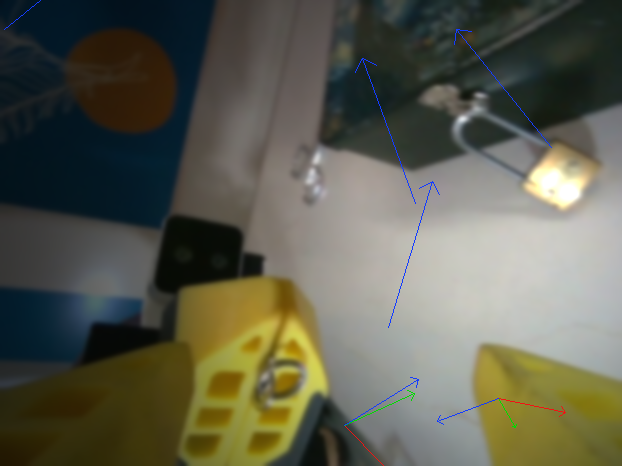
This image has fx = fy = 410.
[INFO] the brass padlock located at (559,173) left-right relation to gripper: right
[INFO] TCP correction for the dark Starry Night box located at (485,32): right by 0.066 m and up by 0.066 m
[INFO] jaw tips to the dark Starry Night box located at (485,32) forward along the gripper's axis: 0.126 m
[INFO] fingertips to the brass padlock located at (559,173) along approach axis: 0.125 m
